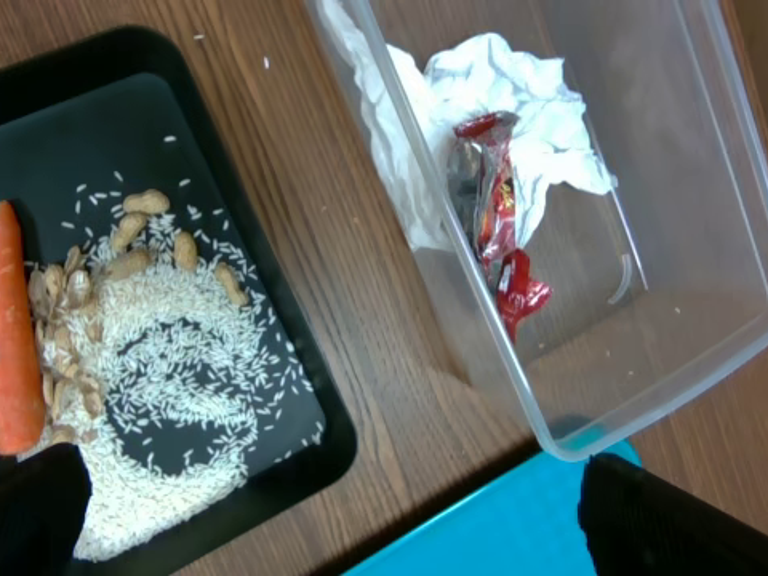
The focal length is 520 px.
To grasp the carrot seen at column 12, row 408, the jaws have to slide left.
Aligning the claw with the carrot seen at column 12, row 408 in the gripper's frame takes 16.9 centimeters to the left and 10.2 centimeters down.
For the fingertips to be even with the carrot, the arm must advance 14.3 centimeters.
